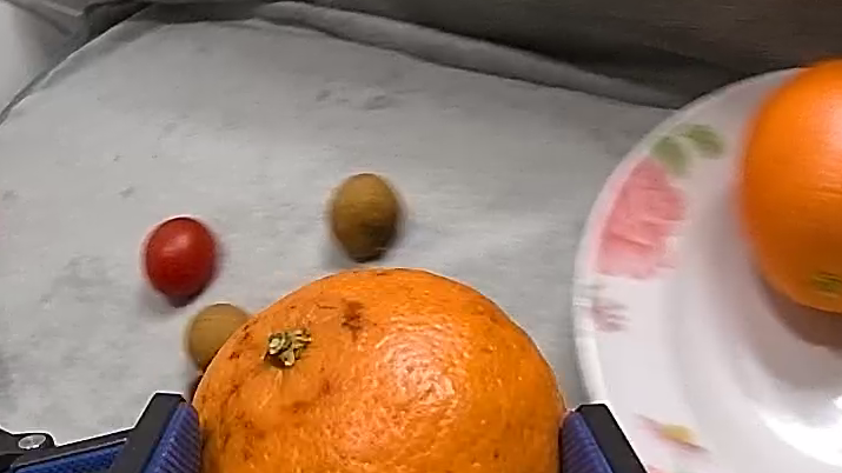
[request] To push the red tomato located at 180,253 off the farther of the photo's left and right edges, which side of it do I poke, right or left?
[reply] left
[request] Cutting the print down the middle and keeping only the left piece, would you still have most of the red tomato located at 180,253?
[reply] yes
